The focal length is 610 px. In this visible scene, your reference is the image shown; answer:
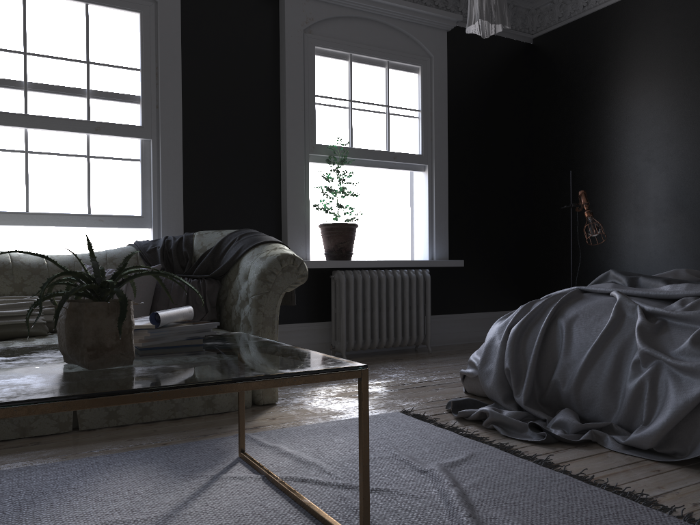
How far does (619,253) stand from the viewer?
6185 millimetres

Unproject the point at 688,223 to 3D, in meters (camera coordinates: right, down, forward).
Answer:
(3.10, -0.47, 5.56)

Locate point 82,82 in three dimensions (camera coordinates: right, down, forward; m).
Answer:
(-2.06, -1.48, 4.67)

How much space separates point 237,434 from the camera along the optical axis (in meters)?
3.06

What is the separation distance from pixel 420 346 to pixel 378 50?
3011 millimetres

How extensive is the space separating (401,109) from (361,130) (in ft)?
1.75

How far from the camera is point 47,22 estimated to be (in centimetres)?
455

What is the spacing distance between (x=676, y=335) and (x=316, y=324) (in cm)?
347

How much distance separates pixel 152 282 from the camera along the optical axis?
401 centimetres

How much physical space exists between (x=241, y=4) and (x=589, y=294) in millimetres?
3901

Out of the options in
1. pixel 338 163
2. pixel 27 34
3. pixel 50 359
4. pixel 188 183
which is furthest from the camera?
pixel 338 163

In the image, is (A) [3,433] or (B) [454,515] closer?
(B) [454,515]

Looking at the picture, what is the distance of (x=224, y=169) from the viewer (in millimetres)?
5318

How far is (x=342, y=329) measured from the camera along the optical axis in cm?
548

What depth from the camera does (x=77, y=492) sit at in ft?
7.54

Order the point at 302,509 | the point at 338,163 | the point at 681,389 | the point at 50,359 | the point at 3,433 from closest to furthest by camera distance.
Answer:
the point at 50,359, the point at 302,509, the point at 681,389, the point at 3,433, the point at 338,163

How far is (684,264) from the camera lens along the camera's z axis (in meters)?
5.59

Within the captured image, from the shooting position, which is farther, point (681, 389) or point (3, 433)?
point (3, 433)

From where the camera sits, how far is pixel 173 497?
7.36 feet

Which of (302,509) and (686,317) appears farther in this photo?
(686,317)

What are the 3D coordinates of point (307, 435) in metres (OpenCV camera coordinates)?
(-0.22, 0.81, 3.06)

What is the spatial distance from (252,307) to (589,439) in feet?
6.65

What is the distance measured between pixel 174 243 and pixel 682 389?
3.30 meters
